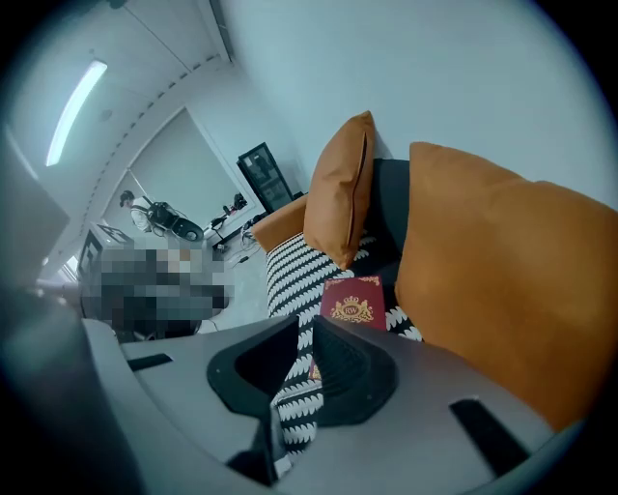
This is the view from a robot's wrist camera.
book position in the image - (352, 302)
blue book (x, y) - Not in view
